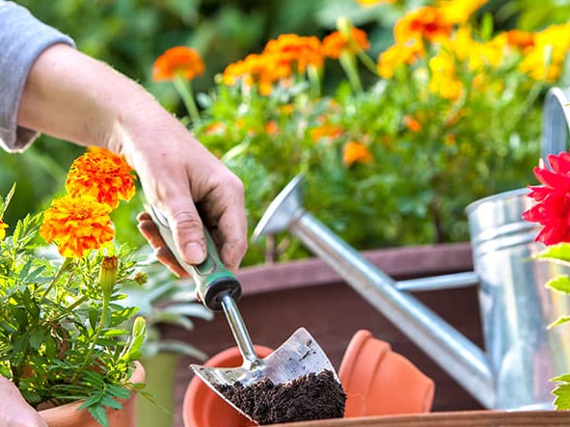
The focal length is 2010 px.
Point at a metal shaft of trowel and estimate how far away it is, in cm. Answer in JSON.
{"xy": [239, 330], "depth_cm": 149.5}
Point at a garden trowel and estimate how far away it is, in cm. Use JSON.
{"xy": [225, 301], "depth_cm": 149.5}
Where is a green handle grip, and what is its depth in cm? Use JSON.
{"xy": [204, 271], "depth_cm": 151.7}
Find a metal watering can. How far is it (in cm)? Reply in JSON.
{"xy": [500, 284], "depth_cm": 179.7}
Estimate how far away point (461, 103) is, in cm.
224.2
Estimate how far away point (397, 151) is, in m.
2.209
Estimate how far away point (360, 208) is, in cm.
218.3
